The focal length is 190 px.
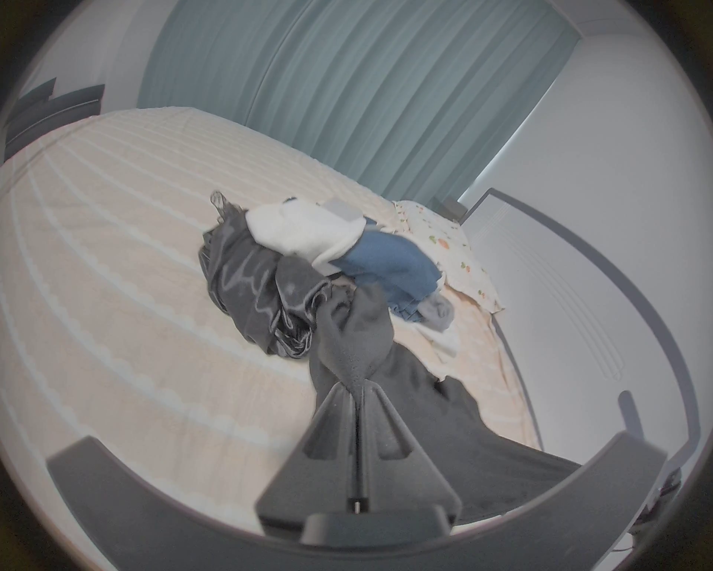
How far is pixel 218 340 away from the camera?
6.87 inches

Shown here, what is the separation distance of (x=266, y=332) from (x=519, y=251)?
2.936 feet

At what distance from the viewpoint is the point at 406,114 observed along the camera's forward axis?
99.2 cm

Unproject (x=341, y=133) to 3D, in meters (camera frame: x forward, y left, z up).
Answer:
(1.113, 0.096, 1.050)

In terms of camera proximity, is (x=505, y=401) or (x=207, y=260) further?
(x=505, y=401)

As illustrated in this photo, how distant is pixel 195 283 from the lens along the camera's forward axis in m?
0.196

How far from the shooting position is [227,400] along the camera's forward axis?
0.143 meters

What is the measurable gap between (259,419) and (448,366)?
341 millimetres

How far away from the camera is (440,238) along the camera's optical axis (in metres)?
0.630

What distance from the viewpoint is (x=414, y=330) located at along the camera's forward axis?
1.205 ft

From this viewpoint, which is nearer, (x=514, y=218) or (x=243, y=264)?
(x=243, y=264)

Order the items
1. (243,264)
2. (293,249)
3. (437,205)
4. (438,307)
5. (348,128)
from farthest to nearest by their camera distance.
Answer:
(437,205), (348,128), (438,307), (293,249), (243,264)

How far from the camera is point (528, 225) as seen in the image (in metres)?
0.616

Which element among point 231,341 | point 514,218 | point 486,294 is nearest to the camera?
point 231,341

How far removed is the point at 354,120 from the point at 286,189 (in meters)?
1.028

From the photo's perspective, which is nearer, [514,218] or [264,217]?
[264,217]

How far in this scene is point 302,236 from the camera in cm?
24.1

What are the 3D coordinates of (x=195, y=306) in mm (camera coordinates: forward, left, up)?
(180, 183, -24)

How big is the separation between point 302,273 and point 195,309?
132mm

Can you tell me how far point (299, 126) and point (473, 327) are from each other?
5.140 ft

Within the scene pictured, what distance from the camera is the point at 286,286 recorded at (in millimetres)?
198

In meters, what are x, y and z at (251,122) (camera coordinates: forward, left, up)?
(1.060, 0.781, 1.223)

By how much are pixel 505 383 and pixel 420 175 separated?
1.400 meters
